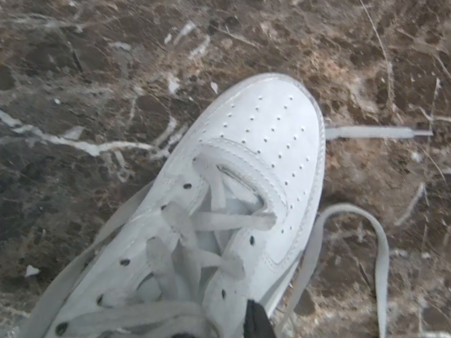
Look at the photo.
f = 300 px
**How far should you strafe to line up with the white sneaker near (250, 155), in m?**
Right by 0.014 m

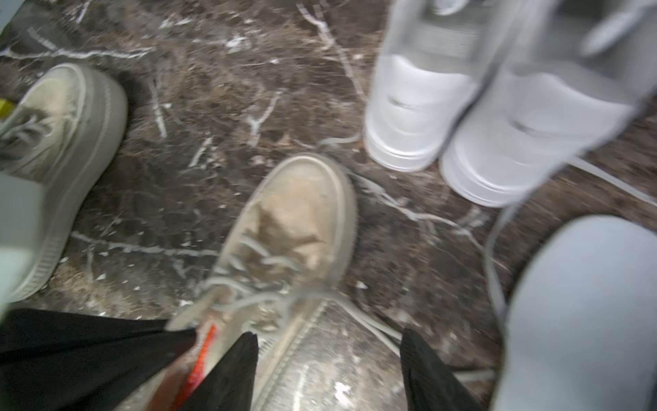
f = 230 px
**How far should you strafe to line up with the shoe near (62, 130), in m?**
Left by 0.267 m

